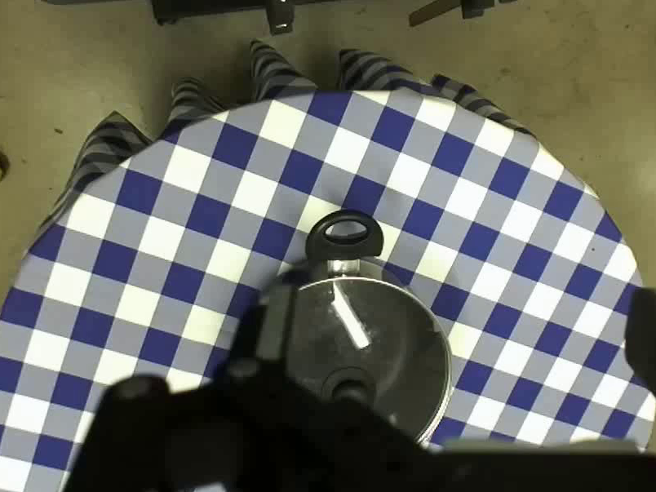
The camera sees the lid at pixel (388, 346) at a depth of 70.2 centimetres.
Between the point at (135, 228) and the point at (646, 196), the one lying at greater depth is the point at (646, 196).
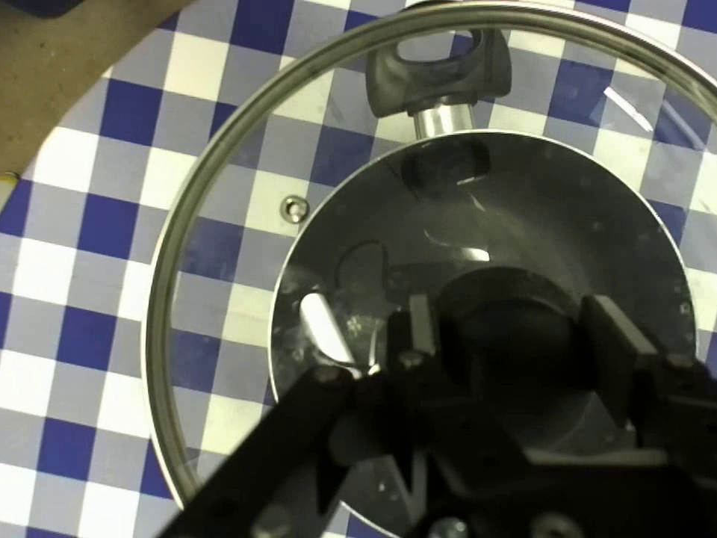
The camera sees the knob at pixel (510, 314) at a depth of 14.7 centimetres.
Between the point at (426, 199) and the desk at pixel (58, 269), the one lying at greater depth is the desk at pixel (58, 269).
